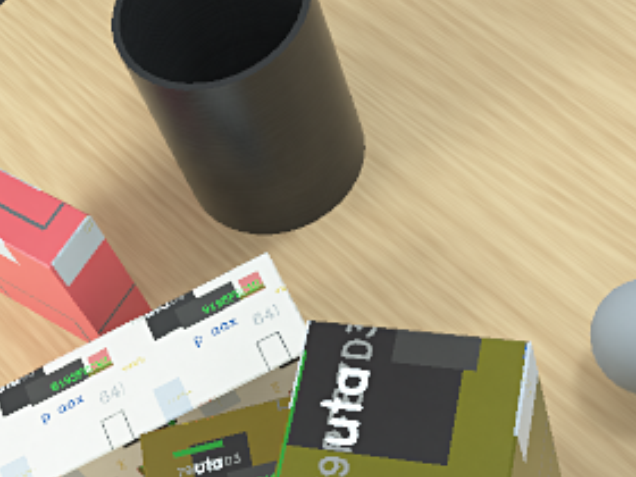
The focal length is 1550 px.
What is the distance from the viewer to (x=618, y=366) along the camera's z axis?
22.23 inches

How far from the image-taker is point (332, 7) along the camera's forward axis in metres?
0.71

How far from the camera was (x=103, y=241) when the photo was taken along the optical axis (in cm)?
59.7

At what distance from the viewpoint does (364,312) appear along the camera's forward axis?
63.0cm

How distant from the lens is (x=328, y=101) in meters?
0.61

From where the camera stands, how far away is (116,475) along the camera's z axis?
594 millimetres

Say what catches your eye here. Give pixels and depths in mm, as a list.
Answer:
- box [76, 428]: 584 mm
- mug [260, 119]: 586 mm

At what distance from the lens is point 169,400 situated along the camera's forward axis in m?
0.58
